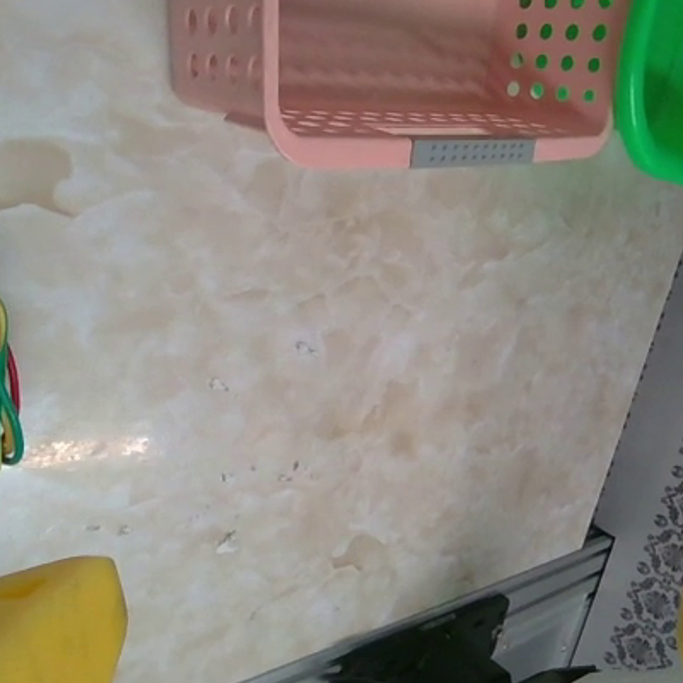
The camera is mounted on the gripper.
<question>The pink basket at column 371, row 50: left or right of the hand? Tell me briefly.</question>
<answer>The pink basket at column 371, row 50? left.</answer>
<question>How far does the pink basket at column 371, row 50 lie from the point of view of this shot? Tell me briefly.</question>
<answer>It's about 32.4 centimetres away.</answer>
